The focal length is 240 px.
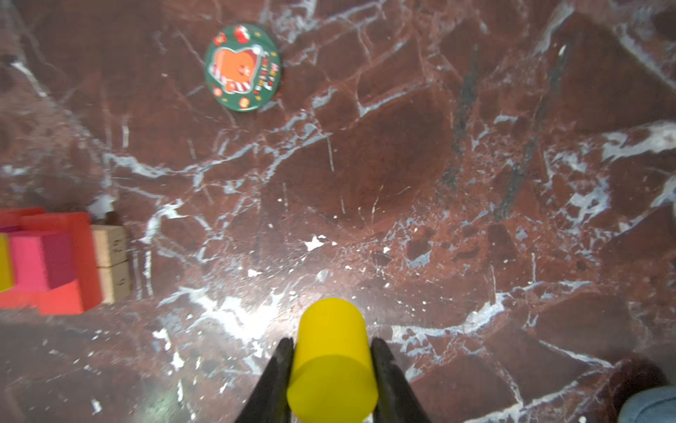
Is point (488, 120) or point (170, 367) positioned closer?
point (488, 120)

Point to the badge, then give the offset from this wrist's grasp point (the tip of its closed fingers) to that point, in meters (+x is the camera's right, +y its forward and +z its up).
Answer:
(242,68), offset (-0.053, 0.055, 0.136)

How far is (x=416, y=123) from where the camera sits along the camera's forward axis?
0.158m

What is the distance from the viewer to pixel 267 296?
0.587ft

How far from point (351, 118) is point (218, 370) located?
206mm

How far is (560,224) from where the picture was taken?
0.537ft

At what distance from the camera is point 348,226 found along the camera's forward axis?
16.9cm

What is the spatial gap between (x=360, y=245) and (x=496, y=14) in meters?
0.161

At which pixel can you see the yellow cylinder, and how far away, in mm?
[331, 362], 77 mm

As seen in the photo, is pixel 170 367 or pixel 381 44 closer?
pixel 381 44

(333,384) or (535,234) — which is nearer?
(333,384)

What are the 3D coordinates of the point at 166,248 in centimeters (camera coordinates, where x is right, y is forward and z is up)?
(-12.0, 17.7, -2.4)

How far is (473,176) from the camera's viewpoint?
0.530ft

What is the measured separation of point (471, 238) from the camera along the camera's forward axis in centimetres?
16.7

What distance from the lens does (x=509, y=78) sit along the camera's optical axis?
152 millimetres

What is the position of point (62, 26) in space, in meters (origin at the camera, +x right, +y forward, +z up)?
(-0.177, 0.158, 0.116)

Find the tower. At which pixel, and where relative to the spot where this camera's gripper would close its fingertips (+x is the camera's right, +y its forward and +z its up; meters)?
[48, 262], offset (-0.158, 0.040, 0.025)

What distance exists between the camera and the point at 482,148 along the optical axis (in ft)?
0.521

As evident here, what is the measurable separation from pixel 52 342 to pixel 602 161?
0.425m

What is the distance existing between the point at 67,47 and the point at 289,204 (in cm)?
17.7
